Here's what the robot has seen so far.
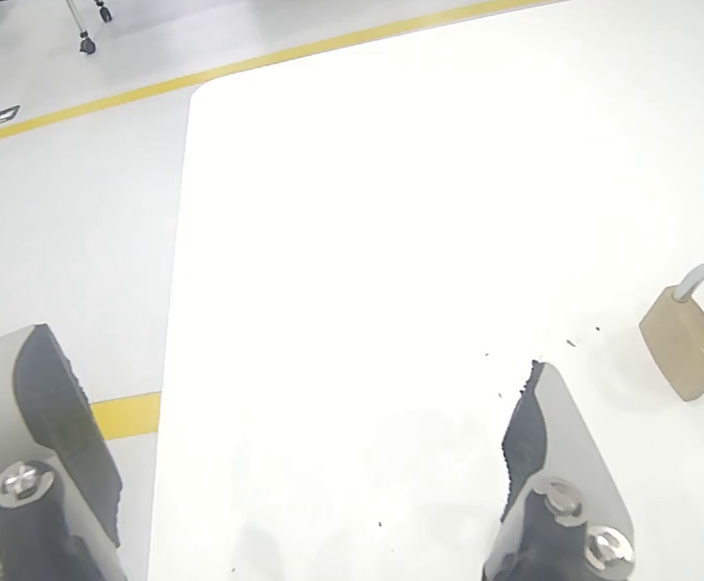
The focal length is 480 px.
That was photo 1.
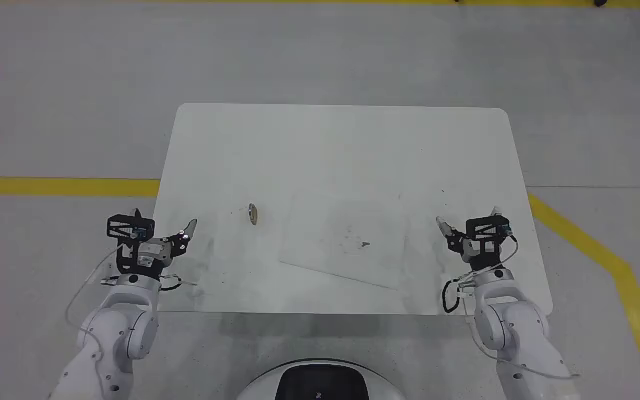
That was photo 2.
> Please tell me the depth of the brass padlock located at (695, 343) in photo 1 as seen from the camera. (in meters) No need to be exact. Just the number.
0.23
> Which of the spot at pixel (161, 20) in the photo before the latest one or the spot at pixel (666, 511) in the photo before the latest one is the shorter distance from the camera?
spot at pixel (666, 511) in the photo before the latest one
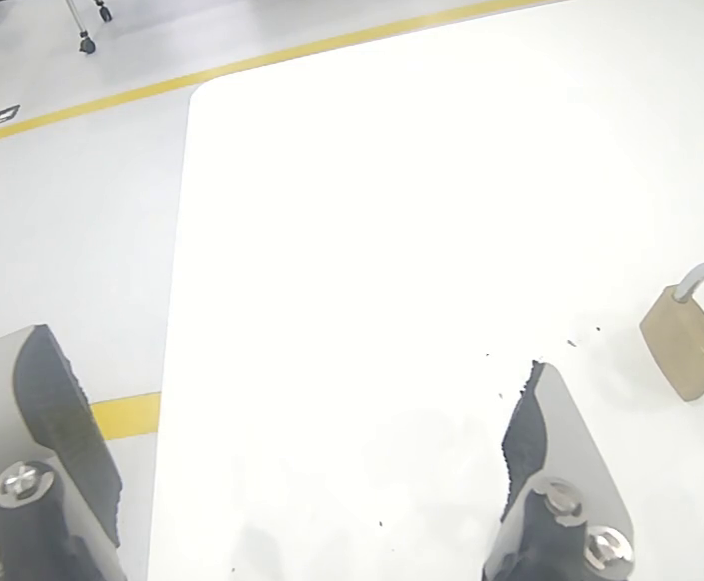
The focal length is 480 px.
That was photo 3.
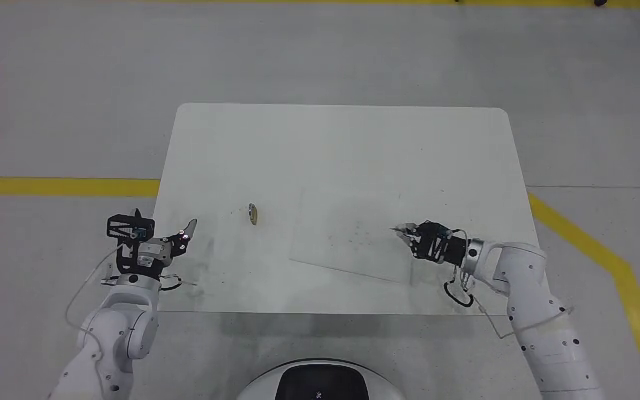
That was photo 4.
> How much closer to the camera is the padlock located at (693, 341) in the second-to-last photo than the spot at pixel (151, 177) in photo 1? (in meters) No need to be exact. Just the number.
1.40
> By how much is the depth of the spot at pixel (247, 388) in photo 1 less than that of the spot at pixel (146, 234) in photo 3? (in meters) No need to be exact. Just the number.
1.20
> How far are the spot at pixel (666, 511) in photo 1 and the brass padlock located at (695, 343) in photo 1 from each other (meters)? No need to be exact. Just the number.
0.08
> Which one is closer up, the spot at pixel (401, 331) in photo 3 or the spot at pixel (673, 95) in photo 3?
spot at pixel (401, 331) in photo 3
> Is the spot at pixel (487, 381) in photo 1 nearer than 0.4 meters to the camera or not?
Yep
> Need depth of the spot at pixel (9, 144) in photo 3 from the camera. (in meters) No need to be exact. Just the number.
1.97
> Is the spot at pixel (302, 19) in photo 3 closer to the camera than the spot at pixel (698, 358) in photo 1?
Nope
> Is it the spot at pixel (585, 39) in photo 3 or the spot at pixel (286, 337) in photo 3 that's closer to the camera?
spot at pixel (286, 337) in photo 3
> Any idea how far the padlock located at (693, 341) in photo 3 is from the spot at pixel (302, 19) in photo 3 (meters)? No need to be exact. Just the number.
2.32
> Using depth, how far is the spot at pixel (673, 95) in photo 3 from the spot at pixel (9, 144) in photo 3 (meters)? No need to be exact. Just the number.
2.39
